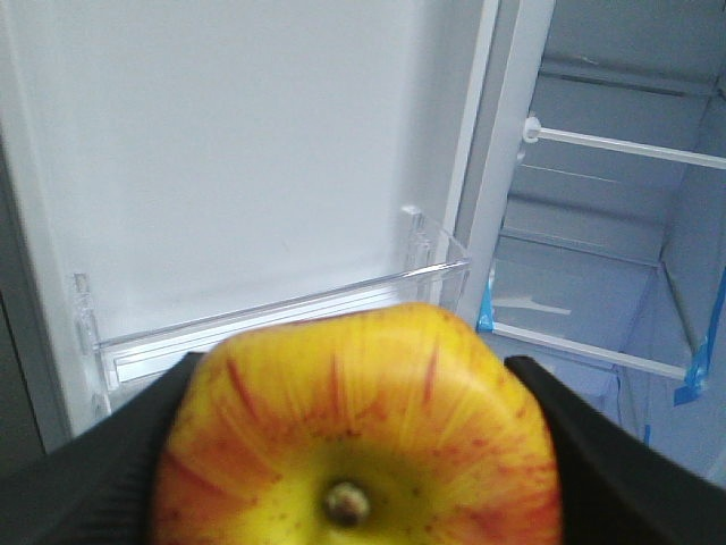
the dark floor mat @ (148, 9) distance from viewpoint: not in frame
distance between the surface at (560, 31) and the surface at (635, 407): 67.7 cm
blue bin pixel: not in view
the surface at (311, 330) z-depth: 9.1 cm
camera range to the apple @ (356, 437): 8.4 cm
